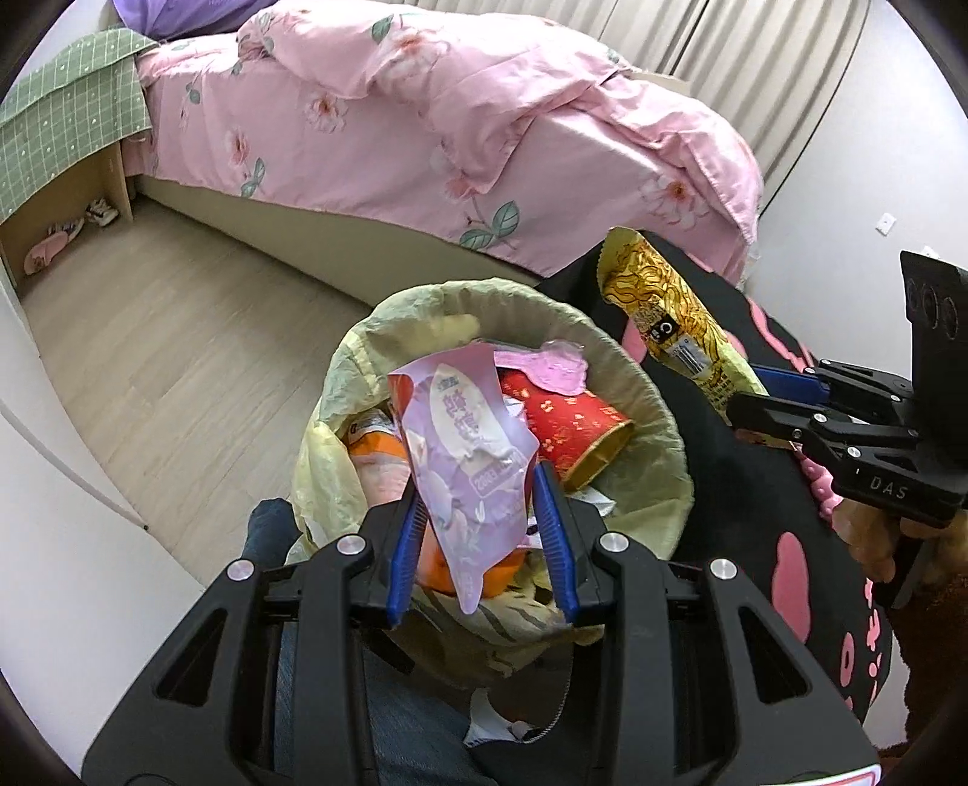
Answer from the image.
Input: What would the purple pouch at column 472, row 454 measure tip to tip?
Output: 7.3cm
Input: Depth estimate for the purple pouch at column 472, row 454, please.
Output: 11.7cm
